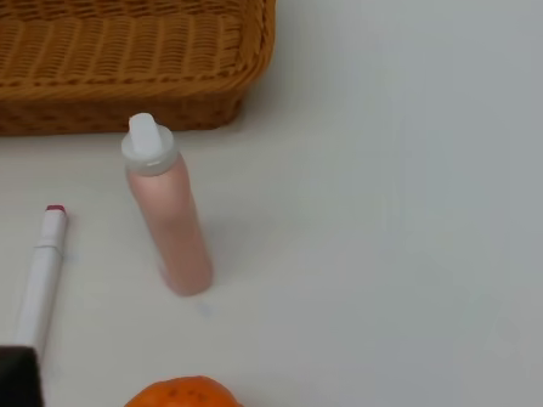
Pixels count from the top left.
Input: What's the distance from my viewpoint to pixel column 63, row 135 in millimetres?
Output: 560 mm
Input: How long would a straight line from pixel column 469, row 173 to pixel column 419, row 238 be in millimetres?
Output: 69 mm
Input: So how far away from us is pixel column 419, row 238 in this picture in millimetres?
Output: 467 mm
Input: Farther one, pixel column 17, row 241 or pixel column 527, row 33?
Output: pixel column 527, row 33
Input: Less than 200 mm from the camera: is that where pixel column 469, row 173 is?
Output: nope
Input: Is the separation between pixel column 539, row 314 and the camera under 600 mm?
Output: yep
